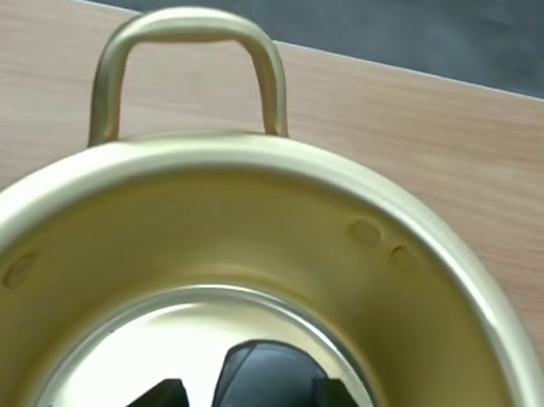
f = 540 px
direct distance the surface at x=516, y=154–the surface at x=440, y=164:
2.0 inches
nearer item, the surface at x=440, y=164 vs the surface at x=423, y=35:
the surface at x=440, y=164
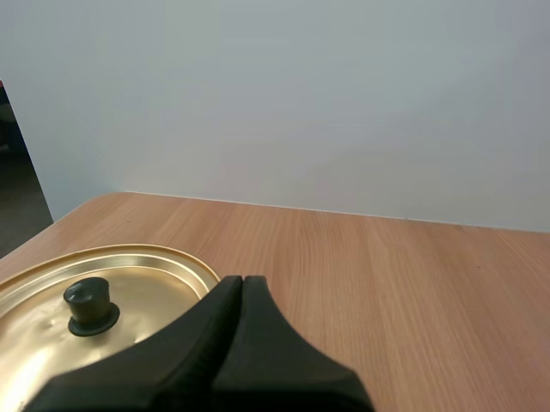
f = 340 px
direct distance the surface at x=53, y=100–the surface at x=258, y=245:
14.1 inches
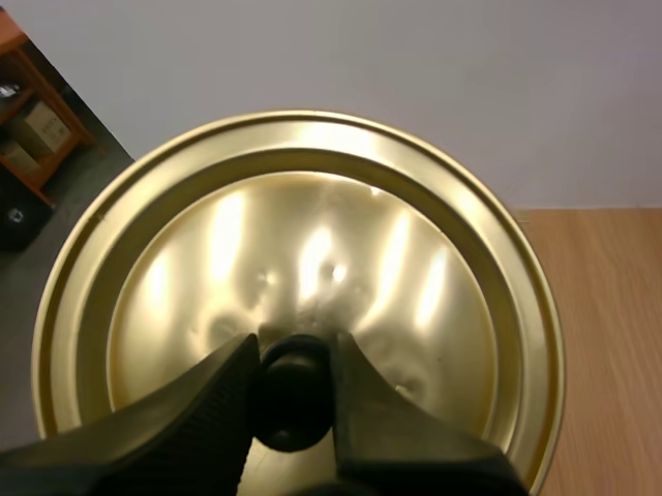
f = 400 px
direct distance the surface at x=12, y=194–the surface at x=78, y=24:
61.0 inches
